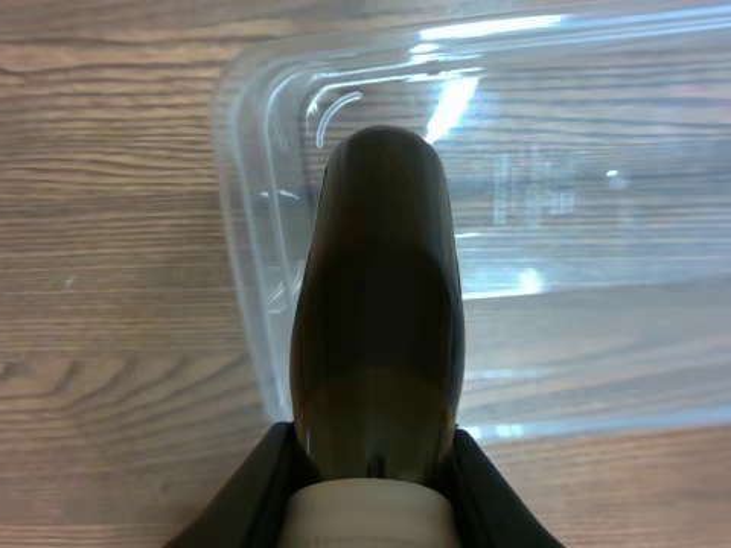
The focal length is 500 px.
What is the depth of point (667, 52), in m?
0.219
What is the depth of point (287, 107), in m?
0.227
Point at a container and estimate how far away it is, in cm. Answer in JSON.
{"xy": [637, 128], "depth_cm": 23.1}
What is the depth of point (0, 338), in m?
0.268
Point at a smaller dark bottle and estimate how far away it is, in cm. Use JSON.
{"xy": [351, 350], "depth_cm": 8.9}
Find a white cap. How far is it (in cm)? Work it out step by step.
Position in the image: (346, 512)
Edges: (287, 513), (451, 513)
Size in pixels = 451 - 287 = 164 px
Physical size: about 2.4 cm
Distance from the camera = focal length * physical size / size in pixels = 500 * 2.4 / 164 = 7.3 cm
